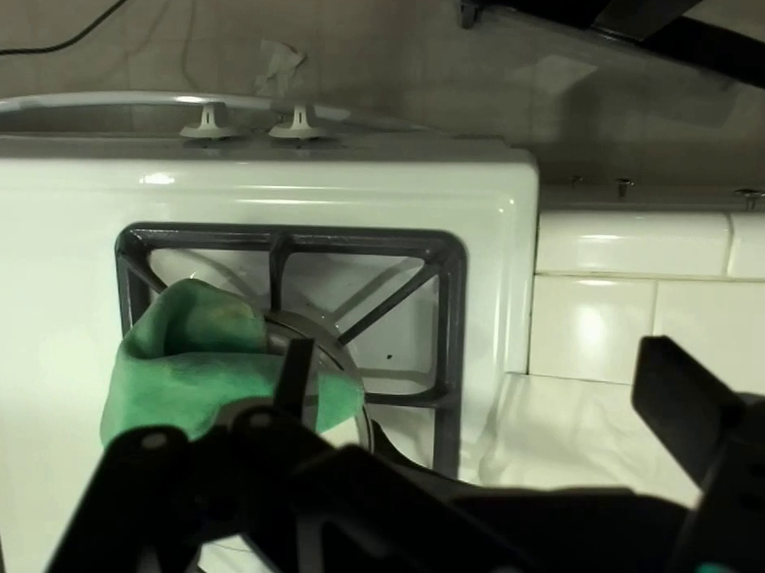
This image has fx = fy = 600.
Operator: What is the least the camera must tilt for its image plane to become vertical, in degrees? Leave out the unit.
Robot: 77
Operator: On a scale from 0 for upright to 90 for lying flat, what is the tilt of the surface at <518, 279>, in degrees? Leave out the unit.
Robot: 90
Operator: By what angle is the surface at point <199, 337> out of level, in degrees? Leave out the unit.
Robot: 35
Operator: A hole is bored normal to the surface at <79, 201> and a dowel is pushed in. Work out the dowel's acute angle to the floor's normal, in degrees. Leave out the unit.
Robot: 4
